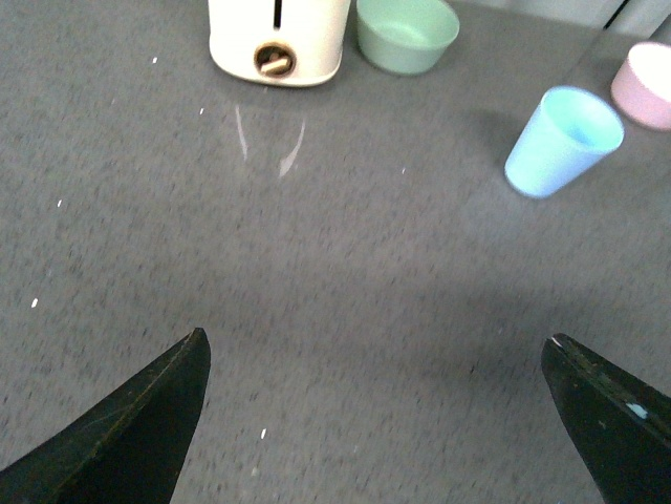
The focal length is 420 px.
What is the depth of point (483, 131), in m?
0.457
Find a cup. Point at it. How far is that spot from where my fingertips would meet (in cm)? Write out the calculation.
Where the fingertips would meet: at (371, 346), depth ≈ 10.2 cm
Cup: at (574, 128), depth ≈ 39.5 cm
Ahead = object depth - fingertip depth = 39.5 - 10.2 = 29.3 cm
Right of the fingertips ≈ 21.9 cm
Down from the fingertips ≈ -14.4 cm
Straight-line distance = sqrt(ahead^2 + right^2 + down^2) = sqrt(29.3^2 + 21.9^2 + (-14.4)^2) = 39.3 cm
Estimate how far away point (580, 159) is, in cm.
35.1
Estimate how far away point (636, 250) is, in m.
0.413
